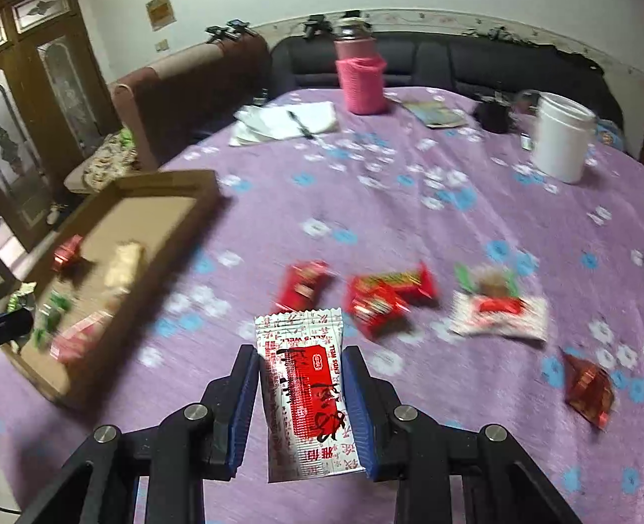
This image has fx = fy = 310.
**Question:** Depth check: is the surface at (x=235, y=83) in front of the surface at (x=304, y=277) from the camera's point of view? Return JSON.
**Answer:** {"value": false}

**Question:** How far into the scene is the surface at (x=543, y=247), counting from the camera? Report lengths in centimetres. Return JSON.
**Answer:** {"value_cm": 24.3}

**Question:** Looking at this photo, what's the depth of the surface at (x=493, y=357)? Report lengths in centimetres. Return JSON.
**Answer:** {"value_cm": 18.2}

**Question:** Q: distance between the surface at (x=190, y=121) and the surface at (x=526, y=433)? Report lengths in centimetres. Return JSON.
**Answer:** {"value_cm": 161.8}

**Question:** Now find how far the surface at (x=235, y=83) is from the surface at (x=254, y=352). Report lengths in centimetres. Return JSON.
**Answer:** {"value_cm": 175.6}

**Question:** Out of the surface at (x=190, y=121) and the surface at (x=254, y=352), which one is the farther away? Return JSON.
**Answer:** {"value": "surface at (x=190, y=121)"}

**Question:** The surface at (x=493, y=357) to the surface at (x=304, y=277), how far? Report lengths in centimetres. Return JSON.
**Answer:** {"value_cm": 15.4}

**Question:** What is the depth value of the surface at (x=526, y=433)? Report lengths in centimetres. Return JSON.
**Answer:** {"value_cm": 13.9}

